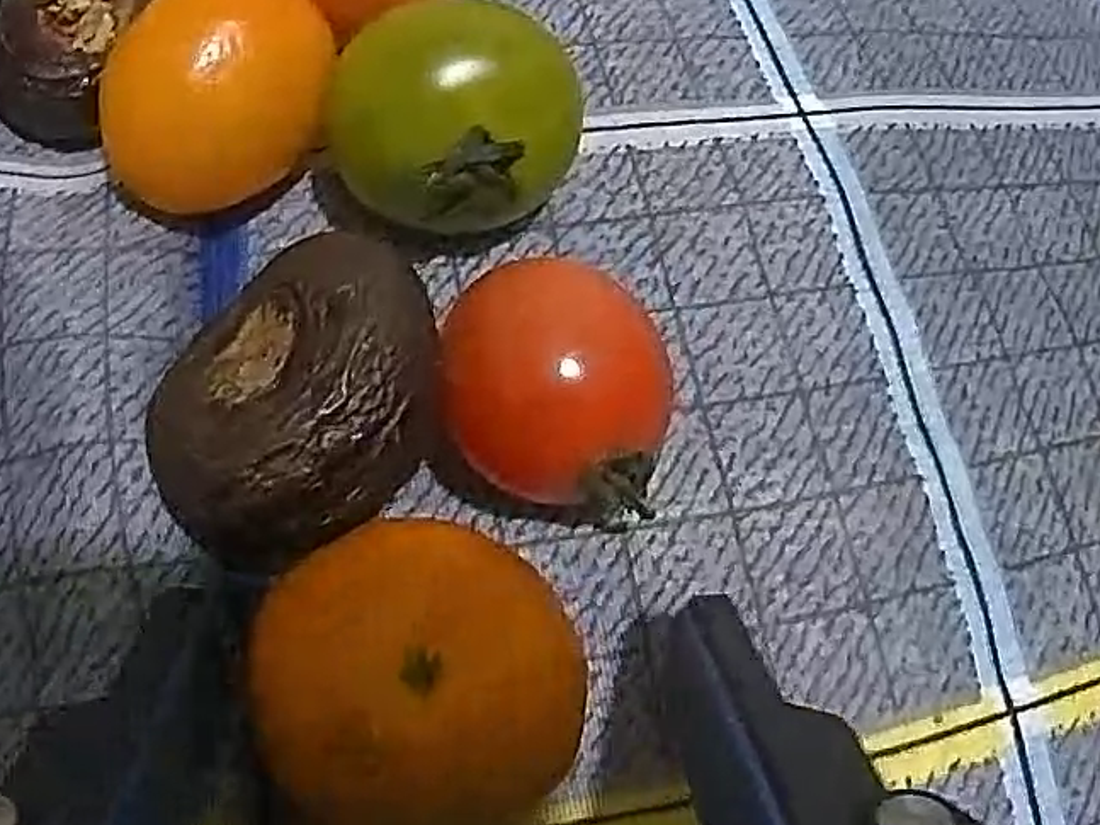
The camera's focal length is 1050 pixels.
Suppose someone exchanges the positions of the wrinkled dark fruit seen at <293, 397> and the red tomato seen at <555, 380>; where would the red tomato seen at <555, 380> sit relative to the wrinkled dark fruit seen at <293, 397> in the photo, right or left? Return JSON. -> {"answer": "left"}
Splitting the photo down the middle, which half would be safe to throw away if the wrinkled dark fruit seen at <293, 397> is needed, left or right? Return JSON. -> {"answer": "right"}
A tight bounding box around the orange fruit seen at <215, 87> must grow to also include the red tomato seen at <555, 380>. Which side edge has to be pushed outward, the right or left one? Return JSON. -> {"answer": "right"}
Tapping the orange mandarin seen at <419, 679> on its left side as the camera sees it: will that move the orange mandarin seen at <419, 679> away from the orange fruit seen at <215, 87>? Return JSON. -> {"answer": "yes"}
